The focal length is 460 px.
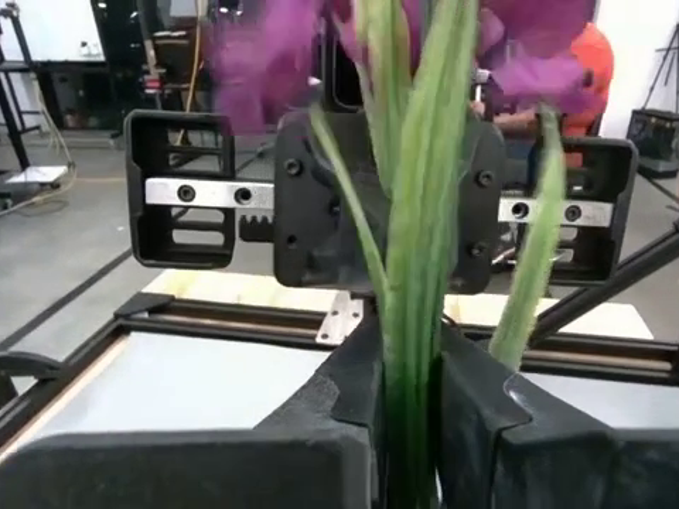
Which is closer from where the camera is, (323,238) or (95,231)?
(323,238)

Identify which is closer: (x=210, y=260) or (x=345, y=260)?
(x=345, y=260)

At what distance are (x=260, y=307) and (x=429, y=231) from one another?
0.61 meters

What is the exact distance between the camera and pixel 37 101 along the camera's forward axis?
4.29 m

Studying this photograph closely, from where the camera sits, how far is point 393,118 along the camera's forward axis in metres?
0.09

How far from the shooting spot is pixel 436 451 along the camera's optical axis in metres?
0.08

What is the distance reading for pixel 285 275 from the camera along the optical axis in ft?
0.51

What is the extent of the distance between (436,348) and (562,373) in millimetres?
521

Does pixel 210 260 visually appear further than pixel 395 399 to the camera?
Yes

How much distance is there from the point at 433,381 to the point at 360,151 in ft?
0.25

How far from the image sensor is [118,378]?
0.56 meters

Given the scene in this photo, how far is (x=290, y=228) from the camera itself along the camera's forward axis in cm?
15.4

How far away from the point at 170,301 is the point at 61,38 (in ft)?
14.63

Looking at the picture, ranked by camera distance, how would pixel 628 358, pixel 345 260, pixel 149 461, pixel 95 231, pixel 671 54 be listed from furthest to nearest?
pixel 671 54 → pixel 95 231 → pixel 628 358 → pixel 345 260 → pixel 149 461

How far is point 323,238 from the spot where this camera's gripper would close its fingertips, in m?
0.06

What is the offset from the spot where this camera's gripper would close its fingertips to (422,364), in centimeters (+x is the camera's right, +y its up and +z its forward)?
(0.0, 0.0, -2.5)

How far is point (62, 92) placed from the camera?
435.2cm

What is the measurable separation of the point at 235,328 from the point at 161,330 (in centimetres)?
10.3

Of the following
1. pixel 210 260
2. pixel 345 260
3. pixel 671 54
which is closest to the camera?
pixel 345 260

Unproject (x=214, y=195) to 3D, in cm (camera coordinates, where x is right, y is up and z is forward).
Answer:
(-4.4, 2.1, 16.6)

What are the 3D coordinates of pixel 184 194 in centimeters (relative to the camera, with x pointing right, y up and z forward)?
(-5.6, 2.2, 16.8)

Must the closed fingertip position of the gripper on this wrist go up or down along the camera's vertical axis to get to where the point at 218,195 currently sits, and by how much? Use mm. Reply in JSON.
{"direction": "up", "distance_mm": 41}

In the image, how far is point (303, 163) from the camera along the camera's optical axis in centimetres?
14.9

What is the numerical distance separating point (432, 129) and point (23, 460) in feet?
0.25

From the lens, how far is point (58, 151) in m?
4.35

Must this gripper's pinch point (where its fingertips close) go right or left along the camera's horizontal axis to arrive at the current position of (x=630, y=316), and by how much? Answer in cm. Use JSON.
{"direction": "right", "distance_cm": 41.0}

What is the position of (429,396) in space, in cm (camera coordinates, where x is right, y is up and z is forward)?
(1.7, -2.7, 8.6)
